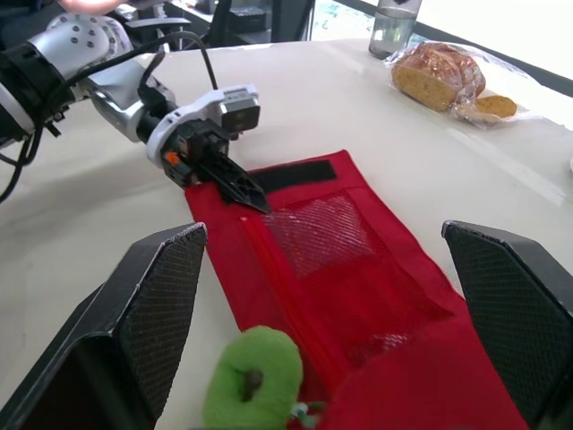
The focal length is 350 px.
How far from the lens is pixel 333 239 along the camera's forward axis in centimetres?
31.8

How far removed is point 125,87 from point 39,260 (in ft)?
0.560

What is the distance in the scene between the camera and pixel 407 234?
1.091 ft

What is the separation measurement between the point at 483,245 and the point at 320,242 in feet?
0.763

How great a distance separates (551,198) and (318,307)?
335mm

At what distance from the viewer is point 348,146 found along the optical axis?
45.0 centimetres

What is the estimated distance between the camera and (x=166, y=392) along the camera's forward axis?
0.071 meters

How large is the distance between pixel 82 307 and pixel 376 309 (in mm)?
238

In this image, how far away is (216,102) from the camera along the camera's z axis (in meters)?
0.339

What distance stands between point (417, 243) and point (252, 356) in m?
0.191

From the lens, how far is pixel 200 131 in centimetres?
31.9

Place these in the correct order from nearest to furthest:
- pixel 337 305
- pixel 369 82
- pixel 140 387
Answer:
pixel 140 387
pixel 337 305
pixel 369 82

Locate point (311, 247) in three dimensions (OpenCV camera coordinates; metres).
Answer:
(0.021, 0.029, 0.308)

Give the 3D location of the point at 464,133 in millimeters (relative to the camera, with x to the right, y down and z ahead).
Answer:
(259, -119, 509)

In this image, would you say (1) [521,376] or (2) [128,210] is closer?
(1) [521,376]

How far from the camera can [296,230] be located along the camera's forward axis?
0.321 metres

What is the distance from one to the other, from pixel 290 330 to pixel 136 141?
9.44 inches

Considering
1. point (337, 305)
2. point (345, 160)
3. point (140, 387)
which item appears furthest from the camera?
point (345, 160)

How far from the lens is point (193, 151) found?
32.0 centimetres

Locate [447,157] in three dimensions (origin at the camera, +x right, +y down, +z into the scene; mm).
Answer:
(209, -75, 457)

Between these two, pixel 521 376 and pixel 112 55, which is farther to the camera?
pixel 112 55

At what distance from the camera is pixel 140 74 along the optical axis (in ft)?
1.093

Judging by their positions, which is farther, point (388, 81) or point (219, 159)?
point (388, 81)
